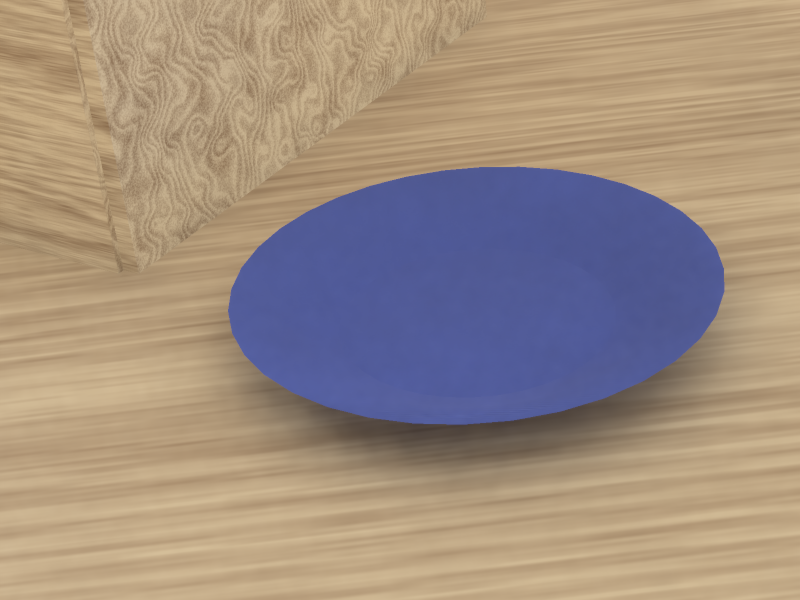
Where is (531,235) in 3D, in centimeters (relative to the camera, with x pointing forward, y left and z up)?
(70.7, -5.7, 2.8)

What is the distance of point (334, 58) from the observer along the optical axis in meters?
0.821

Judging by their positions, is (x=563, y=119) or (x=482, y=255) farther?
(x=563, y=119)

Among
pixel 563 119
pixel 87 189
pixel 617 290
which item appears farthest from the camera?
pixel 563 119

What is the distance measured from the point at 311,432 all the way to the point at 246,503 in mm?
45

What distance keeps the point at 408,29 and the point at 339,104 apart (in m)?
0.072

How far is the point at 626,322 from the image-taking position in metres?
0.643

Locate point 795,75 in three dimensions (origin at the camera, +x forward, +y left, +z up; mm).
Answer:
(839, -205, 116)

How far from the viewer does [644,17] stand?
92.5cm

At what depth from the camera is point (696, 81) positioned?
0.844 metres

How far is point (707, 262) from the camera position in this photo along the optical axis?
25.45 inches

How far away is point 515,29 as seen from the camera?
0.927m

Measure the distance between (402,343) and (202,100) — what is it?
0.167m

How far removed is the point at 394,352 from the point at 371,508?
0.093 metres

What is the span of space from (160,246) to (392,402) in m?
0.181

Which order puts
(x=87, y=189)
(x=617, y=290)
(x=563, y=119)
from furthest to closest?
(x=563, y=119)
(x=87, y=189)
(x=617, y=290)

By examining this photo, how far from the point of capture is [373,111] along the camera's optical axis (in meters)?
0.849

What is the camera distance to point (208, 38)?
2.400 feet

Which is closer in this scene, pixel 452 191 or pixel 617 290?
pixel 617 290

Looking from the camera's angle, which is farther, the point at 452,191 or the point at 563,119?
the point at 563,119

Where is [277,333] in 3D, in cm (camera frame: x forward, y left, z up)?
(64.2, 4.8, -1.3)

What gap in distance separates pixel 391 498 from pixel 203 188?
235 millimetres

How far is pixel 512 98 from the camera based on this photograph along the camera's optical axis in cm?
84.7
